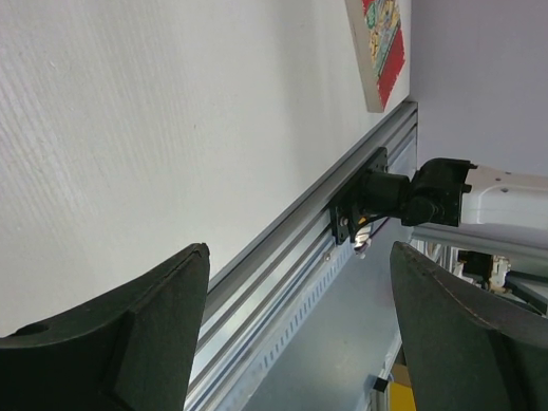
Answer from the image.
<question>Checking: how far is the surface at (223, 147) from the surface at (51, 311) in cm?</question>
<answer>17</answer>
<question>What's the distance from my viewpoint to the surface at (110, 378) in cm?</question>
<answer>8</answer>
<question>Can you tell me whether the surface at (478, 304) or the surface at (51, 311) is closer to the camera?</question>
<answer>surface at (478, 304)</answer>
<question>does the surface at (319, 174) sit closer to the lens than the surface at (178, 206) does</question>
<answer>No.</answer>
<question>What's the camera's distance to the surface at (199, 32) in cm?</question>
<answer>29</answer>
